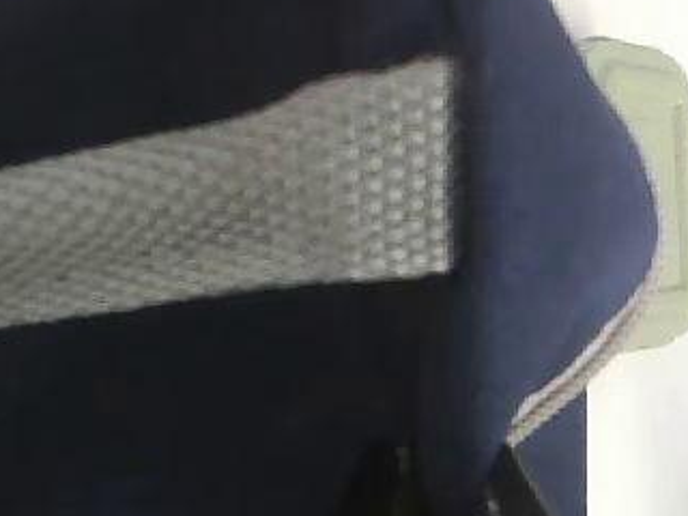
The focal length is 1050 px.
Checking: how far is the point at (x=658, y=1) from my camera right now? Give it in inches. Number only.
22.5

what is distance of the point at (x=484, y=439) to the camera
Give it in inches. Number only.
4.0

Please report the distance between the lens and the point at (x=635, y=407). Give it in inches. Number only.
21.4

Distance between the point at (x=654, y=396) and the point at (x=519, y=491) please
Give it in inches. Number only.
18.9

